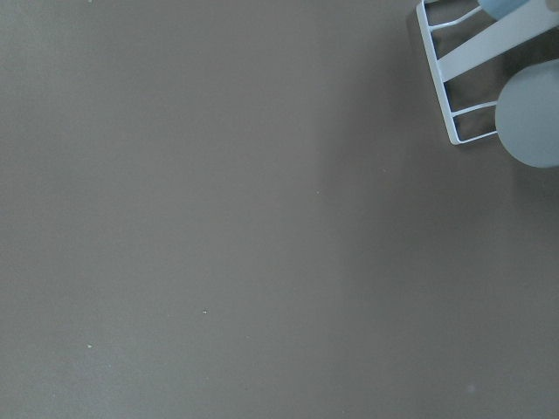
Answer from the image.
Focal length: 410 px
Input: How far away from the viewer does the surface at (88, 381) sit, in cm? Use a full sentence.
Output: The distance from the camera to the surface at (88, 381) is 37.3 cm.
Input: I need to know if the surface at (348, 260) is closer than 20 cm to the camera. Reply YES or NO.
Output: NO
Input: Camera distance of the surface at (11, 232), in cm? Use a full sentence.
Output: Seen from the camera, the surface at (11, 232) lies at a depth of 36.2 cm.
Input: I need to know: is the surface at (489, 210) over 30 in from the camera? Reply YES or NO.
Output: NO
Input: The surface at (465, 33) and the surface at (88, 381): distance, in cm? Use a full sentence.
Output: distance from the surface at (465, 33) to the surface at (88, 381) is roughly 47.1 cm
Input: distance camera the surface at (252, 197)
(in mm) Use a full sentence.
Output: The depth of the surface at (252, 197) is 371 mm.
